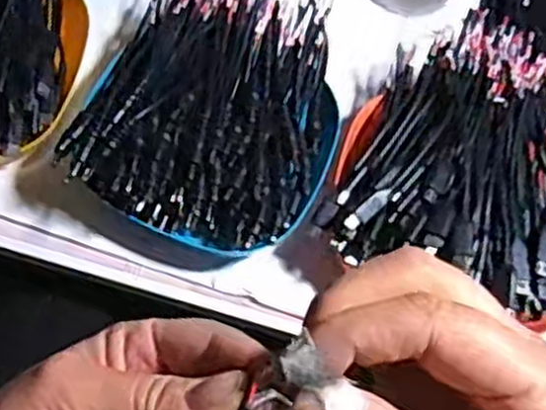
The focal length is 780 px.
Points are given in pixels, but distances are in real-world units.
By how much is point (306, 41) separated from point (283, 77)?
2.9cm

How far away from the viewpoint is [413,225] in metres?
0.402

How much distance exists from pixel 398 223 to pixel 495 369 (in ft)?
0.632

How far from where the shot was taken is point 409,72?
475 mm

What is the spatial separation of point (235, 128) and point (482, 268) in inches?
5.54

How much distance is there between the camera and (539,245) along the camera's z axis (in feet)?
1.356

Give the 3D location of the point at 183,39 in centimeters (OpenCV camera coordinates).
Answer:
(-5.2, -9.5, 44.2)

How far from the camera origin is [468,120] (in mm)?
436

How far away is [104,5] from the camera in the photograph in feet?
1.633

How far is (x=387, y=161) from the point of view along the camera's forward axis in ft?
1.428

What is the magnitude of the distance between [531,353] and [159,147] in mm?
224

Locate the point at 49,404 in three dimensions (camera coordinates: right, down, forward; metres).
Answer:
(-0.066, 0.059, 0.226)

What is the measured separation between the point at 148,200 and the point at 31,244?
0.265ft

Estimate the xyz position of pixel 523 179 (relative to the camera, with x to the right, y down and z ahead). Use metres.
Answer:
(0.128, -0.014, 0.434)

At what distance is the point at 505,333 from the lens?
22.1 centimetres

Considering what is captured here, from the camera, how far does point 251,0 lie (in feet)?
1.500

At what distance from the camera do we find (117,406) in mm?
226
